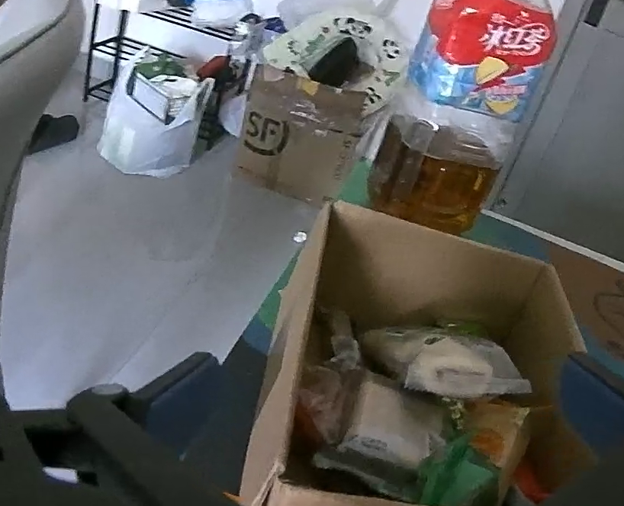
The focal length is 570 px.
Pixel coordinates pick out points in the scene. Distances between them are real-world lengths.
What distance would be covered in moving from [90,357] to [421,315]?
1.074 metres

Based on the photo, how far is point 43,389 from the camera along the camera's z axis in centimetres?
113.2

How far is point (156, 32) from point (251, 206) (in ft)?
2.785

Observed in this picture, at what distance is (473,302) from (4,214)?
39.1 centimetres

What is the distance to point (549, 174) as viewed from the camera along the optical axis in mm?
1948

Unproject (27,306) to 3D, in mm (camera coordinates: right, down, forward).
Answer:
(-718, 140, 1295)

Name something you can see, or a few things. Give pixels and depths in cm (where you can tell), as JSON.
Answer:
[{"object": "brown carton marked SF", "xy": [298, 138], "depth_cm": 184.2}, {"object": "big clear bottle", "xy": [464, 110]}, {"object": "white plastic bag", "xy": [152, 127], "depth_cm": 174.6}, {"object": "open cardboard box", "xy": [284, 365]}, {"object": "snacks", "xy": [436, 401], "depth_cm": 29.7}, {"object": "black shoe rack", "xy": [132, 44]}]

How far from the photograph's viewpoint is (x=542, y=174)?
6.433 ft

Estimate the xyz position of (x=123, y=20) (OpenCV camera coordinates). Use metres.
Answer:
(-0.797, -0.932, 2.099)

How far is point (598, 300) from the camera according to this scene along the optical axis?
1.729 feet

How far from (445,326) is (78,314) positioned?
117.5 cm

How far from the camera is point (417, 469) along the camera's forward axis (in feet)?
0.814

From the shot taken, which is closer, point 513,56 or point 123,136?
point 513,56

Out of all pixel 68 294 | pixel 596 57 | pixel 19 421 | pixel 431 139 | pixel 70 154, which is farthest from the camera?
pixel 70 154

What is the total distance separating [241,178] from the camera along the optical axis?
6.537 feet

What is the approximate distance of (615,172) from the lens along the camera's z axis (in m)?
1.860

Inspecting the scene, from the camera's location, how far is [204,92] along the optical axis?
1.760 m

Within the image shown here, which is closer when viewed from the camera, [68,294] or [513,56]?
[513,56]
